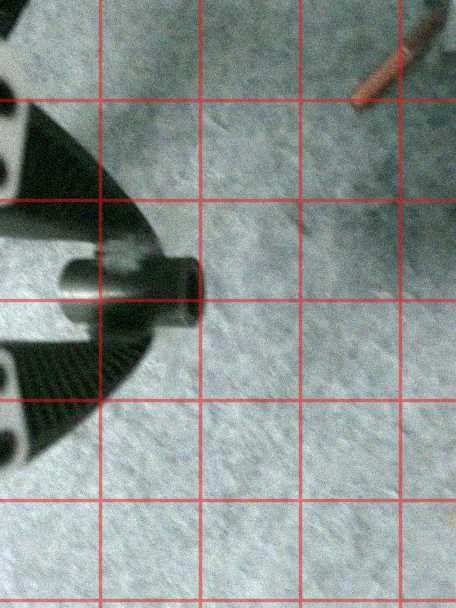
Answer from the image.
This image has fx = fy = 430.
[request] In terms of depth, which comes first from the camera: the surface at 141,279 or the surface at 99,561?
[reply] The surface at 141,279.
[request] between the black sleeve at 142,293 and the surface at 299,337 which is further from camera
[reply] The surface at 299,337.
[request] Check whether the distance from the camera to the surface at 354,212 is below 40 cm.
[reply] Yes.
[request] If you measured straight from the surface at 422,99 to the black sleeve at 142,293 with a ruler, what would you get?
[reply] About 17.3 cm.
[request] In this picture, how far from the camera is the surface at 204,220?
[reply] About 22.3 cm.
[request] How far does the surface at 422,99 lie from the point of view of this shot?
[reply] About 19.8 cm.
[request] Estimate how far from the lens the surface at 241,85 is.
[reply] About 21.3 cm.
